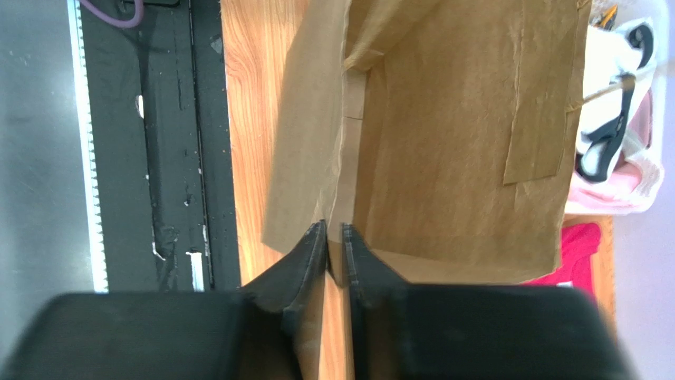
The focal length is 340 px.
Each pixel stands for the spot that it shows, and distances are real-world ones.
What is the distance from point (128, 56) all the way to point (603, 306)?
0.91m

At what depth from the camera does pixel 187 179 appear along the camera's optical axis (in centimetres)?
43.2

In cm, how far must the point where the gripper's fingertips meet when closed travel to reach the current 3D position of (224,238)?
33.9

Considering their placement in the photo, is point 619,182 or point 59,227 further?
point 619,182

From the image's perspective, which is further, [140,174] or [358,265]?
[140,174]

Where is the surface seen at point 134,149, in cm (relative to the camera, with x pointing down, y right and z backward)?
(-4.8, -24.1, -41.0)

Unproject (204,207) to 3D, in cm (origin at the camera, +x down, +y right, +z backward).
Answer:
(2.4, -16.6, -43.9)

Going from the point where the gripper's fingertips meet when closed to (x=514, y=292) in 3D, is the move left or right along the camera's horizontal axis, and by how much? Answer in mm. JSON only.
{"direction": "right", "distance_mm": 19}

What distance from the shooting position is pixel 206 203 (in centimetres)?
44.4

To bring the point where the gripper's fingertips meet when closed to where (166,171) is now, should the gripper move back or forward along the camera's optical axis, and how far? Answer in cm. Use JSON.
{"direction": "forward", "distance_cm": 27.3}

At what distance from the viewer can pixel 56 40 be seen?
0.38 meters

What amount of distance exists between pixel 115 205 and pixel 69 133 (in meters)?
0.10

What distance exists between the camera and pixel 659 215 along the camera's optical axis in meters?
0.59

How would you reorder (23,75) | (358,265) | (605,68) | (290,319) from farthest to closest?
(605,68) > (23,75) > (358,265) > (290,319)

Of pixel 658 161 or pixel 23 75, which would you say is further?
pixel 658 161

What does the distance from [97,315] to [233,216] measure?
43.7 cm

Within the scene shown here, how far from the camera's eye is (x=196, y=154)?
0.43m

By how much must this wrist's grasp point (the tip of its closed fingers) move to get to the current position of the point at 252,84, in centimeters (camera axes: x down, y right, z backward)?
(-15.6, -10.7, -30.5)

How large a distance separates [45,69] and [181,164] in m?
0.18

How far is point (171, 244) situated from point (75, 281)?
11.1 centimetres

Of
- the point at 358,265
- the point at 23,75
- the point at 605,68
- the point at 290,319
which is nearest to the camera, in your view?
the point at 290,319

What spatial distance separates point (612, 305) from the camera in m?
0.67

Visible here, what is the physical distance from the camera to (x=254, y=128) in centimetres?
45.7

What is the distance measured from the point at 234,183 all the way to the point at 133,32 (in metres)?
0.22

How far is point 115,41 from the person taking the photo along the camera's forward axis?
40.0 centimetres

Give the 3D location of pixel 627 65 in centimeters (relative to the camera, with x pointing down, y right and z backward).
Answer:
(-19.1, 45.8, -52.4)

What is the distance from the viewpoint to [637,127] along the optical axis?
53.3 centimetres
